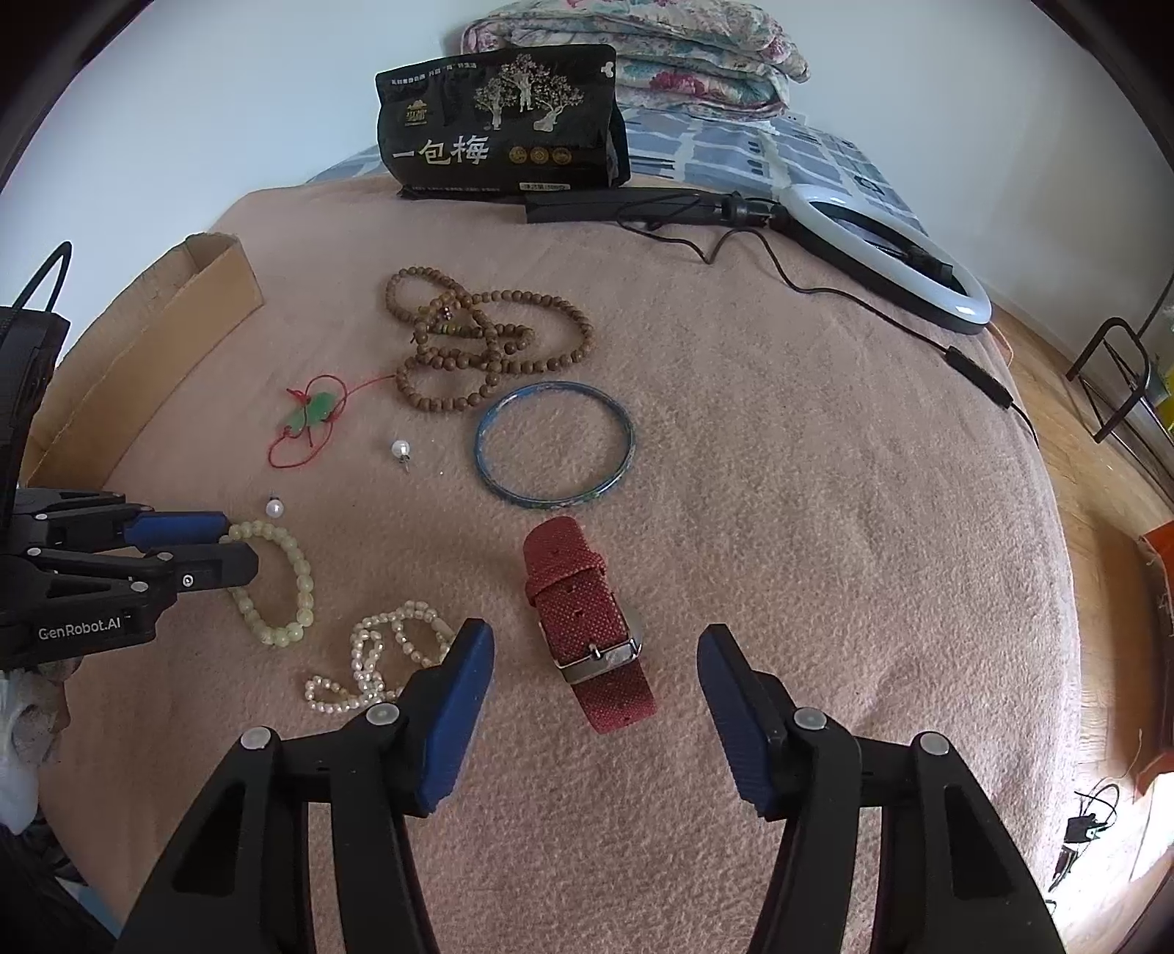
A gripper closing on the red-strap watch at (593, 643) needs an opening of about 19 mm.
